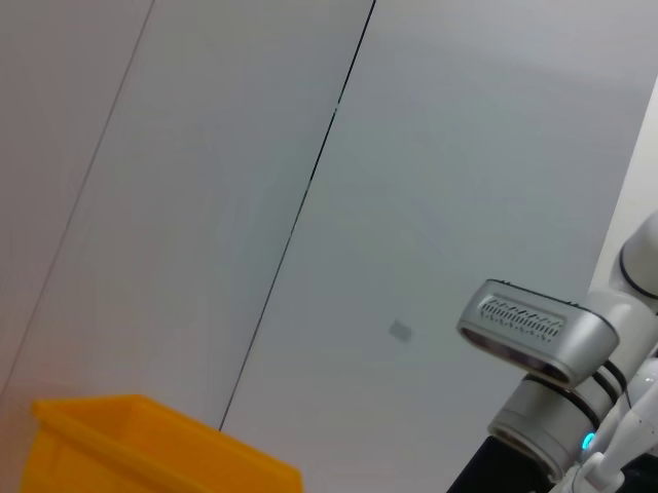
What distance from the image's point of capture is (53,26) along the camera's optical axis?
0.46 metres

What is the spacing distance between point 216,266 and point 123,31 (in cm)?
30.5

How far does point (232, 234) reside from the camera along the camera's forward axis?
0.76 m

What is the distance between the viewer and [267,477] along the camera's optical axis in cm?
54.9

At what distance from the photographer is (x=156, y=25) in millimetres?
552

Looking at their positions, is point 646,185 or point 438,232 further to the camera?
point 646,185

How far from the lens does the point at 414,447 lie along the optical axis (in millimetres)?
803

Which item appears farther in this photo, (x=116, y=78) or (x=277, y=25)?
(x=277, y=25)

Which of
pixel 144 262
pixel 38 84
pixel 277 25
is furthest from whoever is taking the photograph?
pixel 277 25

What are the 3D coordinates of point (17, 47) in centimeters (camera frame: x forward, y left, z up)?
(44.3, 21.3, 14.2)

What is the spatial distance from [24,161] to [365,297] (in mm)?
489

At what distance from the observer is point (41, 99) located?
0.47m

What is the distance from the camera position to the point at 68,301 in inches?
21.78

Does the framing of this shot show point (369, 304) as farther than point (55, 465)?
Yes

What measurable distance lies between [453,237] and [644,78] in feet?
1.00

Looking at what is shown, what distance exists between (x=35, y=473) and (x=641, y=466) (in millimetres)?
1854

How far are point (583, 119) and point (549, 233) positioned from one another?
0.504 feet

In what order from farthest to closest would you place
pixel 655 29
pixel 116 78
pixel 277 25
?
pixel 655 29 → pixel 277 25 → pixel 116 78

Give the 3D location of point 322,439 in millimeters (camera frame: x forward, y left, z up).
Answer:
(839, 0, -254)

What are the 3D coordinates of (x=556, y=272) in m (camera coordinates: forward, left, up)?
(0.786, -0.293, -0.029)

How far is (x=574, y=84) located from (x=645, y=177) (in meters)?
1.26

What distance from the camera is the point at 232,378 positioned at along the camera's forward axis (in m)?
0.87

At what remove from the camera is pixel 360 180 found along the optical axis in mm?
878
